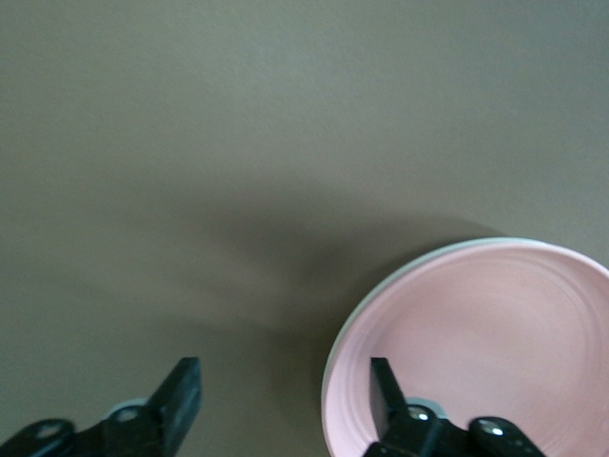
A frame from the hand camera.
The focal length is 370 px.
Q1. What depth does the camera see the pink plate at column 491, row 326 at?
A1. around 22.7 cm

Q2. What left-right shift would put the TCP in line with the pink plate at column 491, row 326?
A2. right by 12.4 cm

